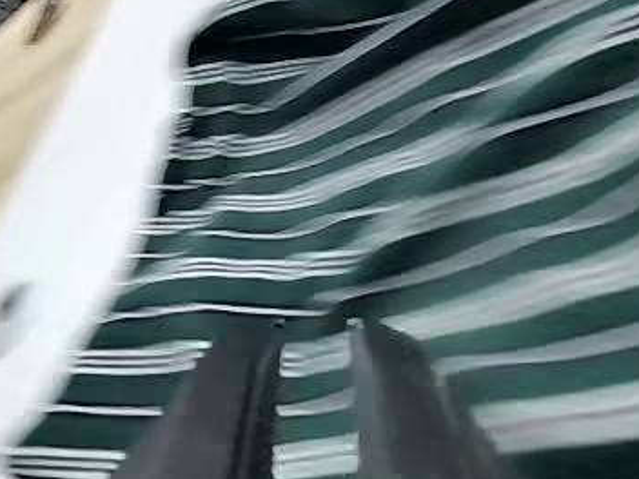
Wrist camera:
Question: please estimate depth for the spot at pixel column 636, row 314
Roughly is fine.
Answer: I'd estimate 13 cm.

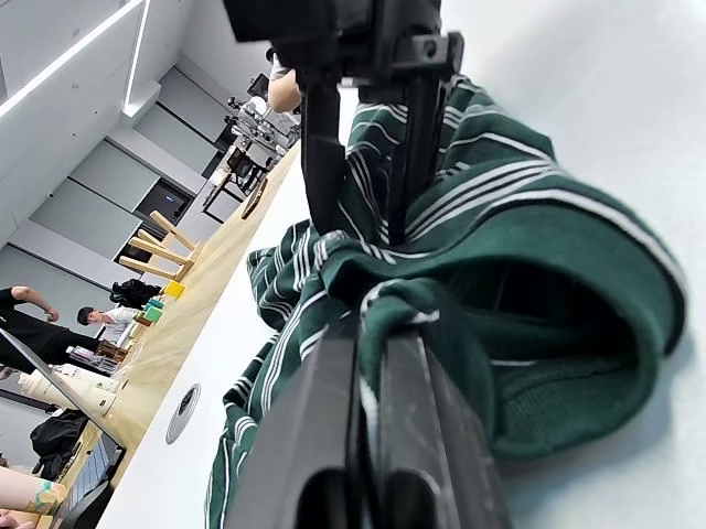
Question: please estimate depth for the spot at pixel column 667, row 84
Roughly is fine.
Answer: I'd estimate 13 cm.

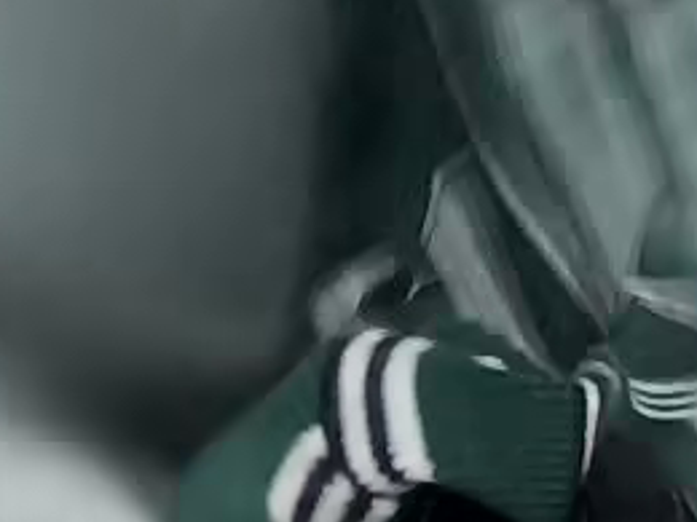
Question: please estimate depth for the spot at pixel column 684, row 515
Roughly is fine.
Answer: I'd estimate 7 cm.

